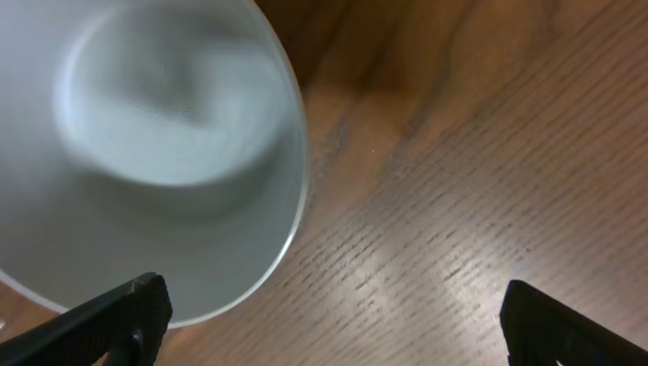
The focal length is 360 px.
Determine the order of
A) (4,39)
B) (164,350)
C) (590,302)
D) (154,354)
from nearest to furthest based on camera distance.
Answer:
(154,354) < (4,39) < (590,302) < (164,350)

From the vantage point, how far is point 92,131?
0.145m

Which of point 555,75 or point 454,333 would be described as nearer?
point 555,75

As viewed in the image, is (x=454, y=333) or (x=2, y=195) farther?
(x=454, y=333)

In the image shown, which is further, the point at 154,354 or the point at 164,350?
the point at 164,350

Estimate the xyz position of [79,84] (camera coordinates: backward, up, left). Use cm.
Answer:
(-13.8, 3.8, 9.5)

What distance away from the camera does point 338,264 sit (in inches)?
6.20

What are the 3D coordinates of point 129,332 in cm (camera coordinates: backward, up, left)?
(-8.1, -3.4, 4.4)

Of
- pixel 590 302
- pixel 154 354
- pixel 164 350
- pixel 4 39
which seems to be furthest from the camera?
pixel 164 350

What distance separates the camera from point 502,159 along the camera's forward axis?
0.136 meters

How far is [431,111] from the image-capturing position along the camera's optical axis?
13.3 cm

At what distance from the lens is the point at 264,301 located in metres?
0.168

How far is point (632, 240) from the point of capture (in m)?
0.142

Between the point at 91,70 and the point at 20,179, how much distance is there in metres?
0.047

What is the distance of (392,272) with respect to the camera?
0.156 meters

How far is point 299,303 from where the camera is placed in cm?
16.6

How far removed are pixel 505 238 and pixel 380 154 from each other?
2.50 inches

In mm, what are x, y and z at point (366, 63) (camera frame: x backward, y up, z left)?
(-129, 44, -16)

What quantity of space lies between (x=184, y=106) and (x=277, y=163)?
0.043 m

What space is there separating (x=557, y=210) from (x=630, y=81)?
2.06 inches

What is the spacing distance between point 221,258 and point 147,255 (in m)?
0.030

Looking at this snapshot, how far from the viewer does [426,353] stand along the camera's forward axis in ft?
0.554

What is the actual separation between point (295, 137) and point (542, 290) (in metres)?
0.124
